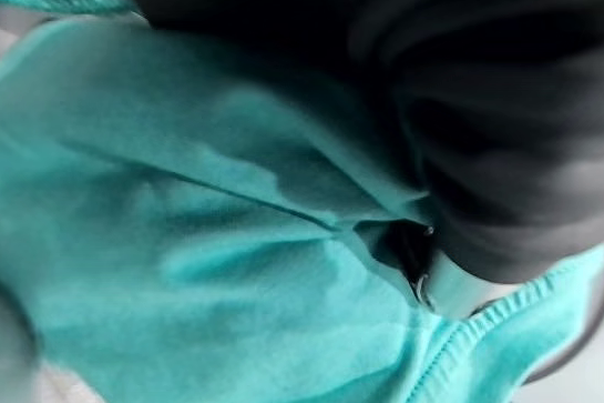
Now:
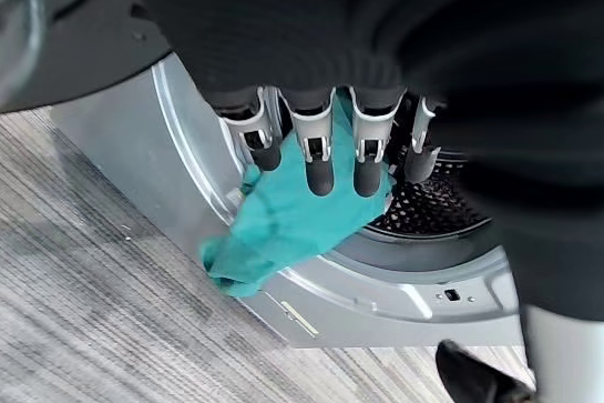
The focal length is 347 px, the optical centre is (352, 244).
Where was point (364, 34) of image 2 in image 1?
moved
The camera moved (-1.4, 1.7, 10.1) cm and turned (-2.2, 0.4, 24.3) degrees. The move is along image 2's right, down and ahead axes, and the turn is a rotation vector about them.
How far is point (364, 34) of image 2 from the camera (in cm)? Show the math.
Match in image 1: it moved, so can't triangulate
Depth: about 6.3 cm
